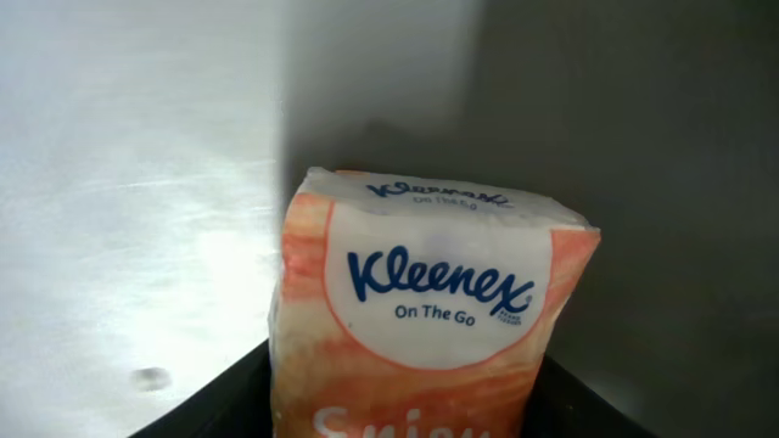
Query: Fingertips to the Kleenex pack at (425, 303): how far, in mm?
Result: about 39mm
